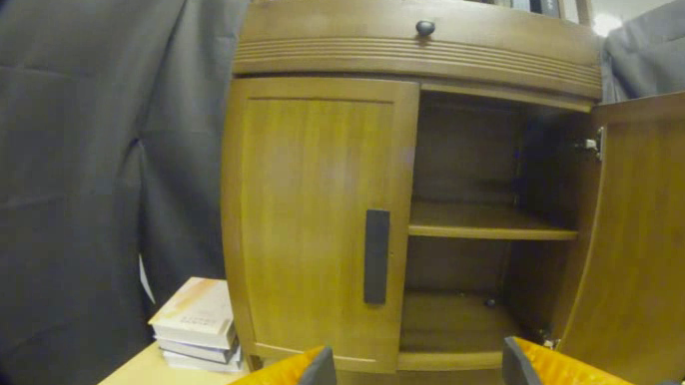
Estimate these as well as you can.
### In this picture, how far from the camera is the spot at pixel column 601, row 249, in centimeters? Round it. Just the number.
34

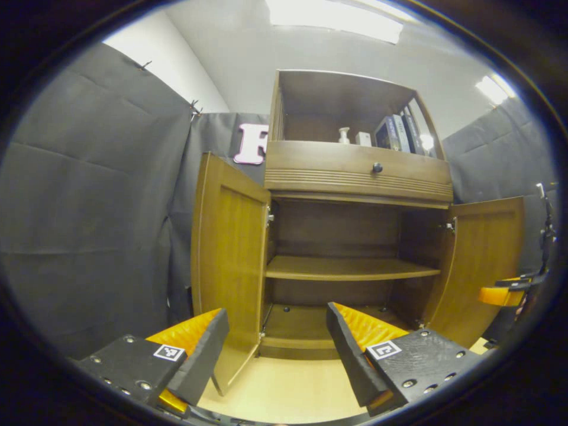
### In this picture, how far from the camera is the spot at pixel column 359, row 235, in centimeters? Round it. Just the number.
83

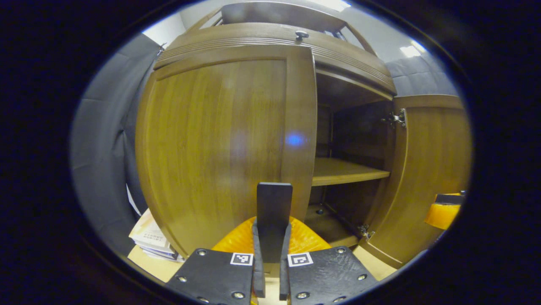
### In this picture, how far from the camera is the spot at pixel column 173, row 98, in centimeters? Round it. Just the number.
16

